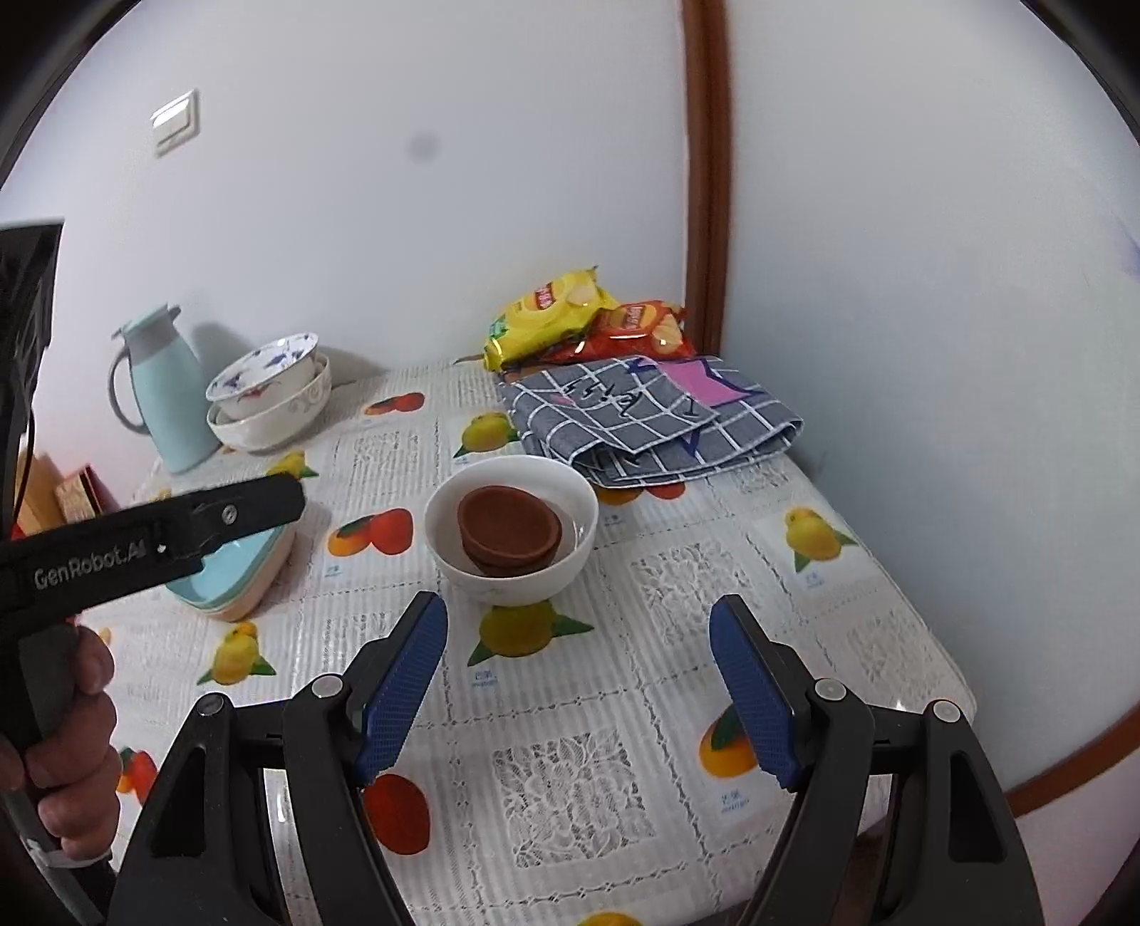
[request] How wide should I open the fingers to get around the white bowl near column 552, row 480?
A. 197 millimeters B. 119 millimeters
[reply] B
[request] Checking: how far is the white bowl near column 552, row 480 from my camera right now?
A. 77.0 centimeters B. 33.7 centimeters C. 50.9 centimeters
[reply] B
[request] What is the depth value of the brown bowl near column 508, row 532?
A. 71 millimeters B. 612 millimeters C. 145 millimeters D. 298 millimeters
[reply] D
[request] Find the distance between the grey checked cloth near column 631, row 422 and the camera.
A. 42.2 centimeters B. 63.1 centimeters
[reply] A
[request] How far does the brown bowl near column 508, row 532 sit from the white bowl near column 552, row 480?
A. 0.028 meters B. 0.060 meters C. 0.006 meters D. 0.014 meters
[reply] B
